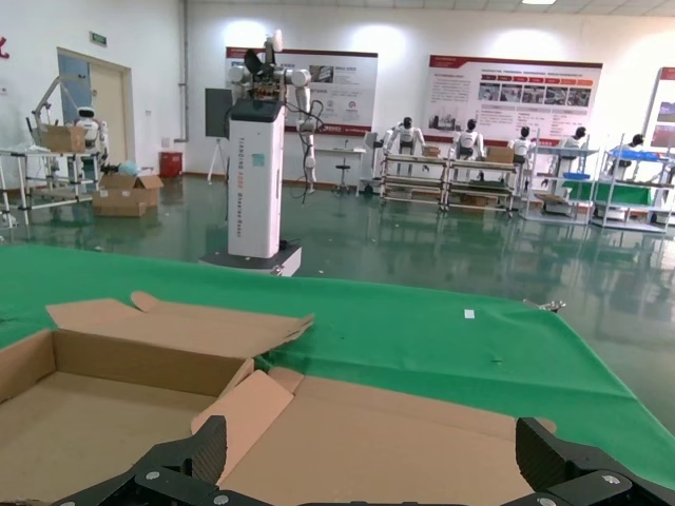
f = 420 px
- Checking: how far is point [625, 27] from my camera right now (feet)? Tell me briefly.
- Maybe 19.7 feet.
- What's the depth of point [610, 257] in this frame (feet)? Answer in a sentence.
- The camera is 13.8 feet from point [610, 257].
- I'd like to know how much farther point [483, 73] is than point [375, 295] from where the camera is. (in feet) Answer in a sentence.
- Point [483, 73] is 18.3 feet farther back.
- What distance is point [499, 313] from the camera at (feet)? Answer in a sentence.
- I'd say 2.4 feet.
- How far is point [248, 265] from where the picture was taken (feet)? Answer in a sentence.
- It's roughly 8.1 feet from the lens.
